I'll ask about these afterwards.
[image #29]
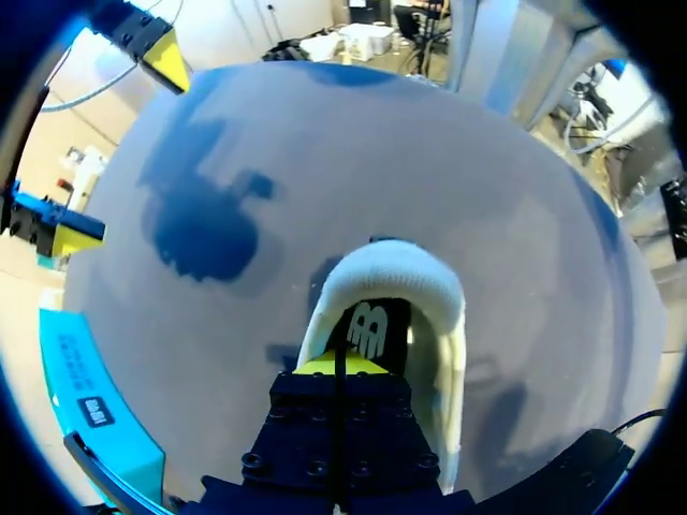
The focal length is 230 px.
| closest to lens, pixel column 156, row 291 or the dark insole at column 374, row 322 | the dark insole at column 374, row 322 |
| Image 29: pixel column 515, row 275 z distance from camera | 0.162 metres |
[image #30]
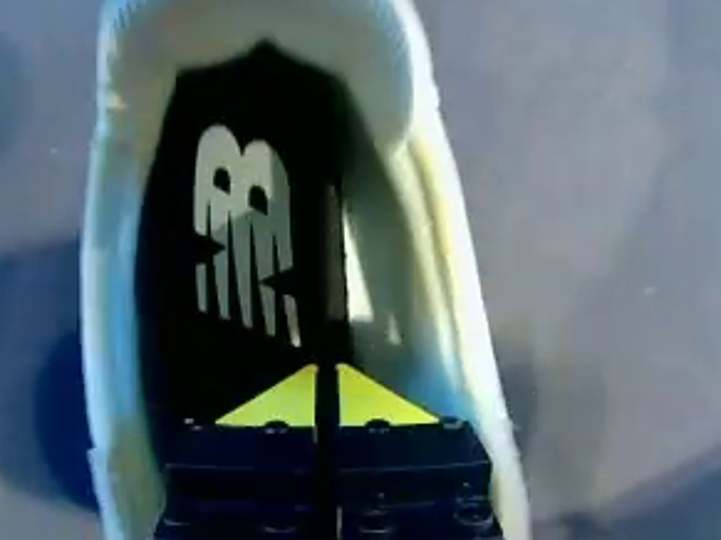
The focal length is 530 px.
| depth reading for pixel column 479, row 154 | 0.184 metres |
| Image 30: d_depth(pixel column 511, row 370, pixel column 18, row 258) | 0.037 metres |
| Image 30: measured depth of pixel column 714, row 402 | 0.220 metres |
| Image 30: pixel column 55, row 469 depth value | 0.164 metres |
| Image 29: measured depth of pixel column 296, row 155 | 0.216 metres |
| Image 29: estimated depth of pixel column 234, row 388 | 0.170 metres |
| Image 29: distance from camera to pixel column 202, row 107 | 0.277 metres |
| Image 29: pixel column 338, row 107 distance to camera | 0.227 metres |
